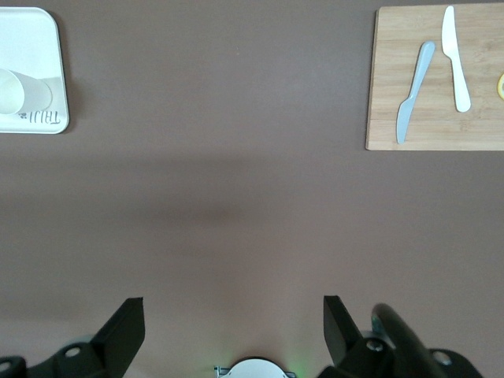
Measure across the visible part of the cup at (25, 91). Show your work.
True size ≈ 6.2 cm
Opposite edges: (25, 75), (25, 112)
Size in the image = 112 − 75 = 37 px
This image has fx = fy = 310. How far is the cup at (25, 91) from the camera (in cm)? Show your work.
Depth = focal length × true size / size in the image = 310 × 6.2 / 37 = 51.9 cm
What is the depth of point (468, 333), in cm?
64.8
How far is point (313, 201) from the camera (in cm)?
59.9
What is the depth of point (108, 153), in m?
0.599
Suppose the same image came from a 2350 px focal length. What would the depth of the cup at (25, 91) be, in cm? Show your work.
Depth = focal length × true size / size in the image = 2350 × 6.2 / 37 = 393.8 cm
